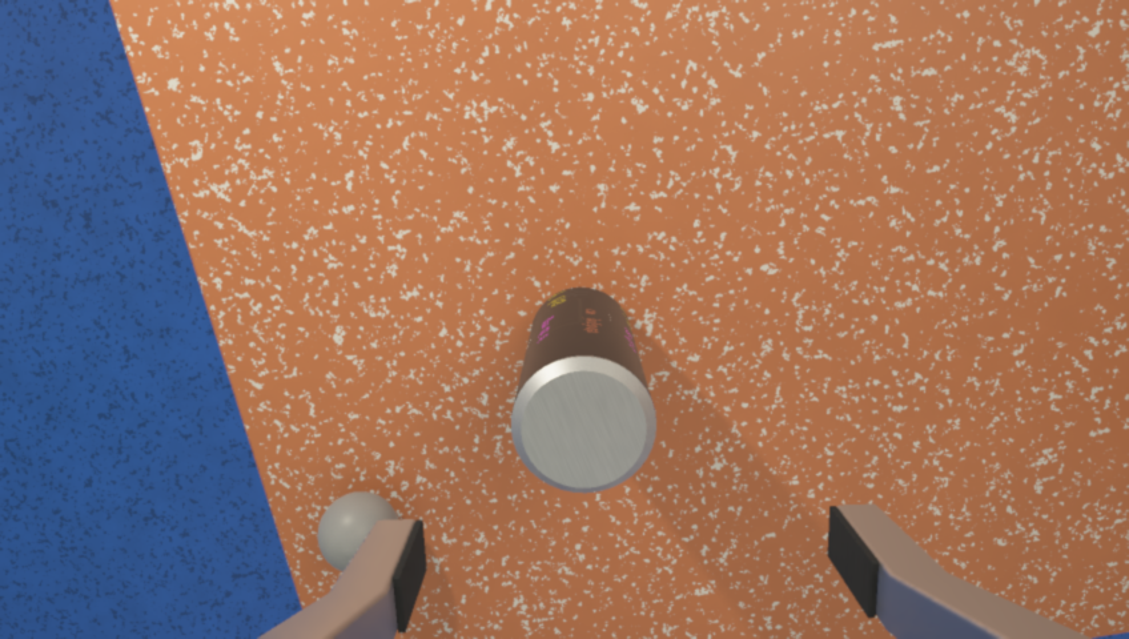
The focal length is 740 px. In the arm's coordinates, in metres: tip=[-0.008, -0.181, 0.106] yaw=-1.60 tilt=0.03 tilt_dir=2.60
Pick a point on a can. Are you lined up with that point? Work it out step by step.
Can: pixel (582, 396)
Spot straight below the gripper: (605, 378)
Error right in the image ≈ -0.009 m
Error up in the image ≈ -0.006 m
Image right, in the arm's axes = (cos(yaw), sin(yaw)) = (cos(-1.60), sin(-1.60)) = (-0.029, -1.000)
Image up, in the arm's axes = (-sin(yaw), cos(yaw)) = (1.000, -0.029)
Move = error right * image right + error up * image up = -0.009 * (-0.029, -1.000) + (-0.006) * (1.000, -0.029) = (-0.006, 0.009) m
New position = tip + move = (-0.008, -0.181) + (-0.006, 0.009) = (-0.014, -0.172) m
Length of the move = sqrt((-0.006)^2 + 0.009^2) = 0.011 m
Lined up (within 0.02 m)? 0.011 < 0.02, so yes
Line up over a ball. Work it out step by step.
Ball: pixel (350, 525)
Spot straight below the gripper: (605, 378)
Error right in the image ≈ -0.130 m
Error up in the image ≈ -0.107 m
Image right, in the arm's axes = (cos(yaw), sin(yaw)) = (cos(-1.60), sin(-1.60)) = (-0.029, -1.000)
Image up, in the arm's axes = (-sin(yaw), cos(yaw)) = (1.000, -0.029)
Move = error right * image right + error up * image up = -0.130 * (-0.029, -1.000) + (-0.107) * (1.000, -0.029) = (-0.103, 0.133) m
New position = tip + move = (-0.008, -0.181) + (-0.103, 0.133) = (-0.111, -0.048) m
Length of the move = sqrt((-0.103)^2 + 0.133^2) = 0.168 m
Lined up already (within 0.02 m)? 0.168 >= 0.02, so no
